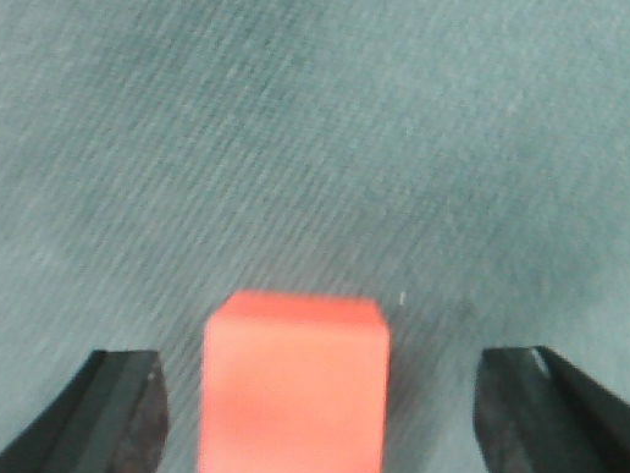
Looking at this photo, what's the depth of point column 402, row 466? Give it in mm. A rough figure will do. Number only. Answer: 152
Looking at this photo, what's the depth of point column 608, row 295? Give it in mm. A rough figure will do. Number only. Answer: 151
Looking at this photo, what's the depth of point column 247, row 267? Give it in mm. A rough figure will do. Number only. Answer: 148
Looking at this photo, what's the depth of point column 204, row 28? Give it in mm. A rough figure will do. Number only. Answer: 145
